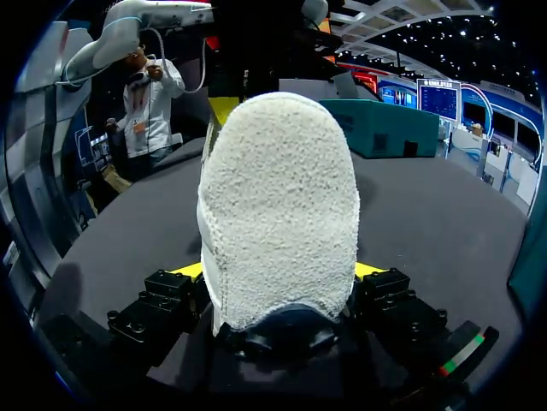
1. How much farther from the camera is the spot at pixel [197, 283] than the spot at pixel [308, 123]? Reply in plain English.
Looks like 0.028 m.
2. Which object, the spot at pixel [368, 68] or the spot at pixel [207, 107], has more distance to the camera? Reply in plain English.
I'd go with the spot at pixel [368, 68].
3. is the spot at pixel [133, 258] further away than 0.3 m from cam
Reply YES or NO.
NO
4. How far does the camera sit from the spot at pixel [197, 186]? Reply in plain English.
Estimated at 0.320 m.
